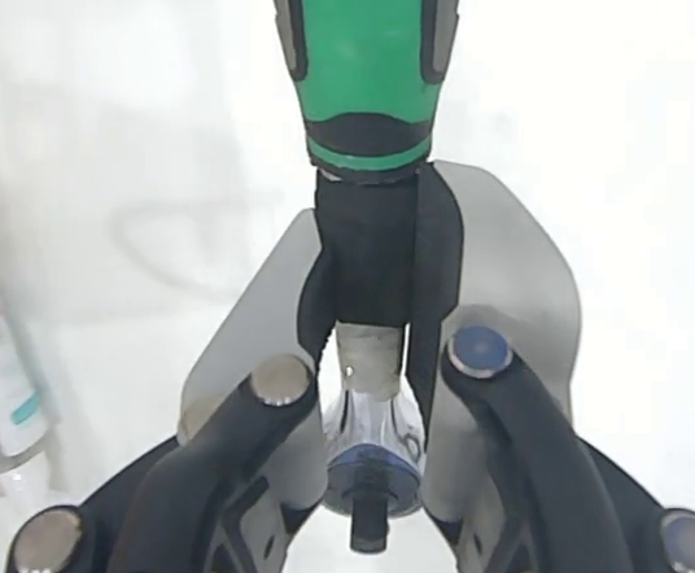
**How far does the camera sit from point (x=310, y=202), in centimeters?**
26.0

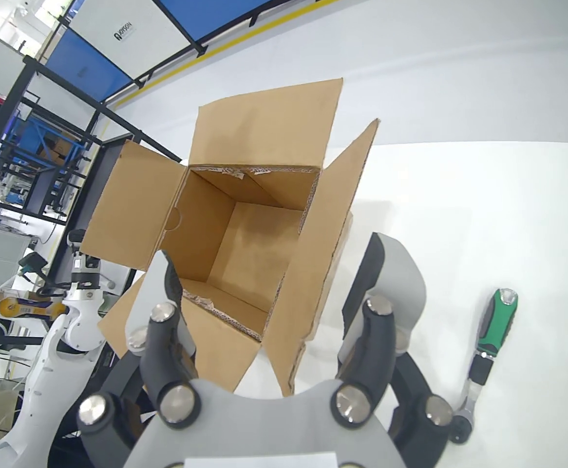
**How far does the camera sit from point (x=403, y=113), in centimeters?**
116.0

